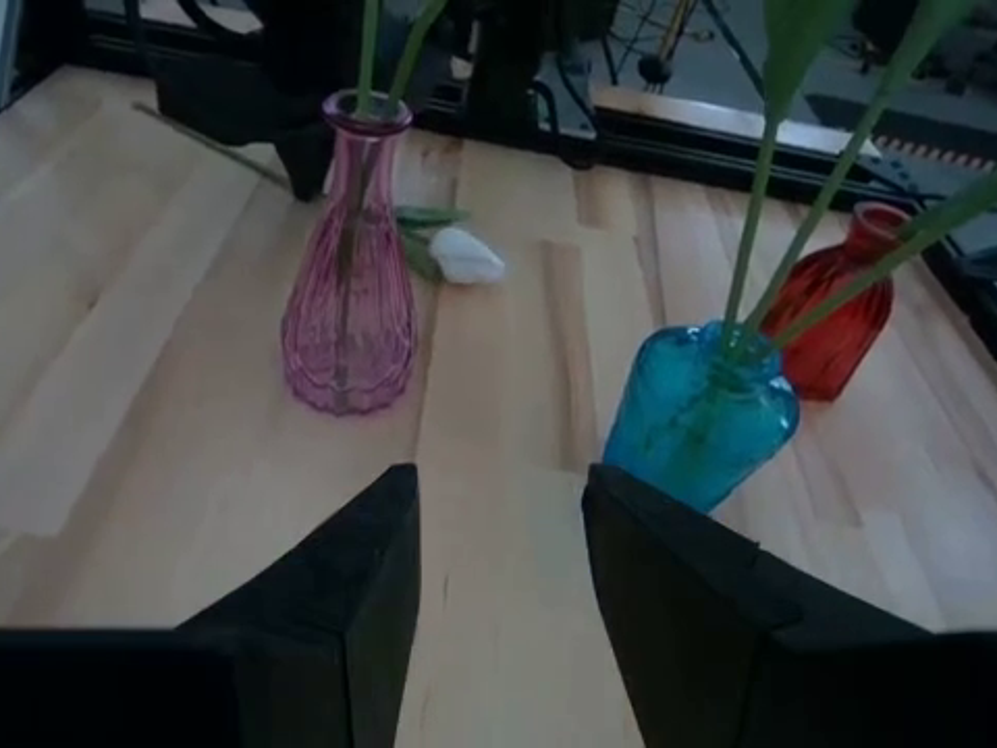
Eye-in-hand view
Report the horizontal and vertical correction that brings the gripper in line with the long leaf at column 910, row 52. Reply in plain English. 4.7 inches right and 3.0 inches up to line up with the long leaf at column 910, row 52.
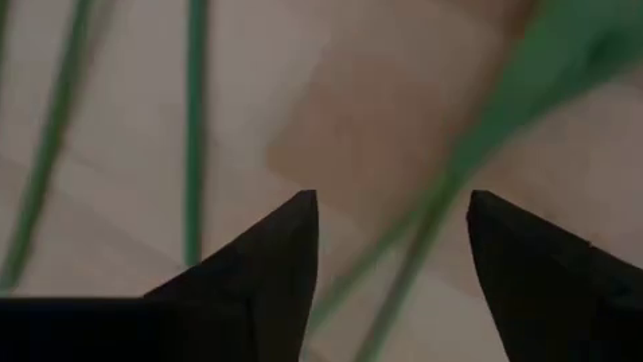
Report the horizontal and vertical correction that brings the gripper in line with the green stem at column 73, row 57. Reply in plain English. 4.1 inches left and 1.1 inches up to line up with the green stem at column 73, row 57.
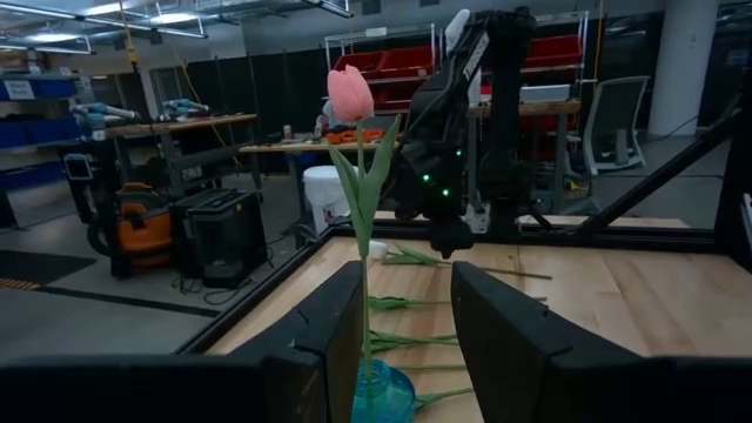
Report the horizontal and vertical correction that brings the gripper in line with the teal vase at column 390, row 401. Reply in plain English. 0.1 inches left and 7.1 inches down to line up with the teal vase at column 390, row 401.
